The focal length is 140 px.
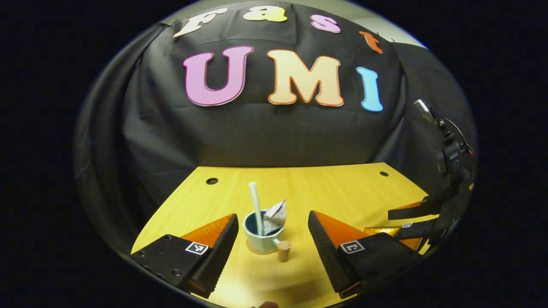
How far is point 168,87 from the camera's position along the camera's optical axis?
15.78 inches

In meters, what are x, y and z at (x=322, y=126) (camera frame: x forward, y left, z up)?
(0.580, -0.221, 0.156)

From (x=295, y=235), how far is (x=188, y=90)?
0.70m

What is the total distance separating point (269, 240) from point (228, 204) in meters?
0.24

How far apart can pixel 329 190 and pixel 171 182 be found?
2.527ft

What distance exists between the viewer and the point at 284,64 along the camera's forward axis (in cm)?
44.3

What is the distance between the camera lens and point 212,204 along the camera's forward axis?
1.276ft

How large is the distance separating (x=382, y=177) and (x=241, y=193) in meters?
0.67

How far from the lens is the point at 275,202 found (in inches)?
16.08

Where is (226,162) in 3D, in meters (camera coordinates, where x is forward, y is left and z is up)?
(0.629, 0.225, -0.029)

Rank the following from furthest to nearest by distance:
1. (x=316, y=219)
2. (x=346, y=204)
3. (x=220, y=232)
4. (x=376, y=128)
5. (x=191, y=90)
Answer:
(x=376, y=128) > (x=191, y=90) > (x=346, y=204) > (x=316, y=219) > (x=220, y=232)

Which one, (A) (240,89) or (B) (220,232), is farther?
(A) (240,89)

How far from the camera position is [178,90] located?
425 millimetres

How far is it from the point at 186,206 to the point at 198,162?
0.32 m

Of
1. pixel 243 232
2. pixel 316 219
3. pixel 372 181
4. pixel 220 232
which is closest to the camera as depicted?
pixel 220 232

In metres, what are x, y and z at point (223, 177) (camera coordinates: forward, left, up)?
(0.558, 0.216, -0.099)

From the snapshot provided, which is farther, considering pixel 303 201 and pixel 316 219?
pixel 303 201

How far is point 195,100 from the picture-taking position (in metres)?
0.47

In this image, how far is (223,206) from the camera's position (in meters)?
0.38

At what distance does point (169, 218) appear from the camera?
28.8cm

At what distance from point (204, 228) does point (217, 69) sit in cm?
60.5

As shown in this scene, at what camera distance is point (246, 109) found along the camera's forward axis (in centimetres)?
52.5

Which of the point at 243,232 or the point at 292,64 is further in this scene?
the point at 292,64
